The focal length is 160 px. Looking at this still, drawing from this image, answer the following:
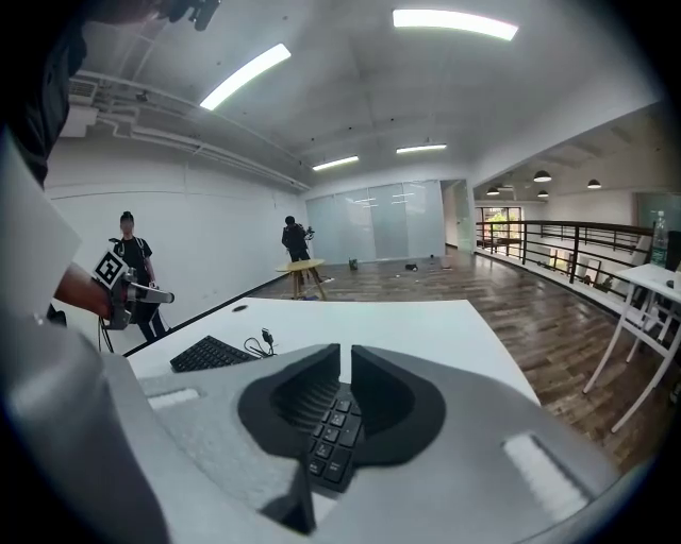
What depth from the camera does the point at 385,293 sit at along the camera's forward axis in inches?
95.63

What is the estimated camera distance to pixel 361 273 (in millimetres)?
3839

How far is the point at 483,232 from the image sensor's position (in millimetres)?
4246

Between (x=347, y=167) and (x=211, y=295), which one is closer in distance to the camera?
(x=211, y=295)

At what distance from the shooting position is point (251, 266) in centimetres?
332.8

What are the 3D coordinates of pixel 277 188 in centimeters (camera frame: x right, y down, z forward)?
(-198.7, -235.3, 411.8)

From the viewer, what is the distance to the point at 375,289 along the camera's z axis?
2.683 metres

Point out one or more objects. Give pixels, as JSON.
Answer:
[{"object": "keys", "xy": [331, 424]}]

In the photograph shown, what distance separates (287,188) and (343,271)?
315.0 centimetres

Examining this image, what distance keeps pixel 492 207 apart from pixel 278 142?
276.11 inches

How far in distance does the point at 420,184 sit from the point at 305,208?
12.413 feet

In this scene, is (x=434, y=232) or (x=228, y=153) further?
(x=434, y=232)

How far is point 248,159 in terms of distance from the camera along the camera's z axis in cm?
249.0

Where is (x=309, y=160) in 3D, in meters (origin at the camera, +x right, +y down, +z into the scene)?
(-1.198, -3.491, 4.486)

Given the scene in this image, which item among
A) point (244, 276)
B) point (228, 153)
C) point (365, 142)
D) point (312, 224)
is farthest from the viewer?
point (312, 224)

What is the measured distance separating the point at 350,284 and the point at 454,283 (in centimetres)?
186.7

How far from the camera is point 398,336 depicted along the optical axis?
31.0cm

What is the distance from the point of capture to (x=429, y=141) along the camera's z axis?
12.192 ft
